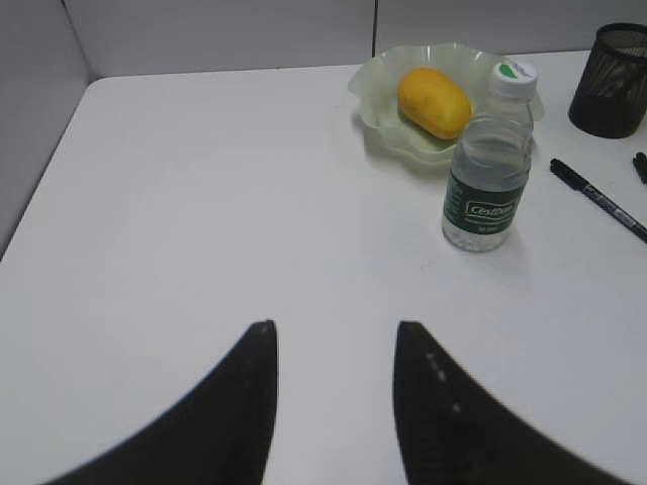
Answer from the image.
the spot at pixel (213, 65) distance to camera (cm) ... 69.1
estimated depth of the bottle at pixel (490, 171) (cm) ... 39.1
depth gap the spot at pixel (206, 279) vs the spot at pixel (334, 459) (cm) ... 10.7
depth at the spot at pixel (332, 129) (cm) ... 59.5
the spot at pixel (45, 140) z-depth (cm) ... 55.6
the spot at pixel (81, 68) z distance from camera (cm) ... 65.7
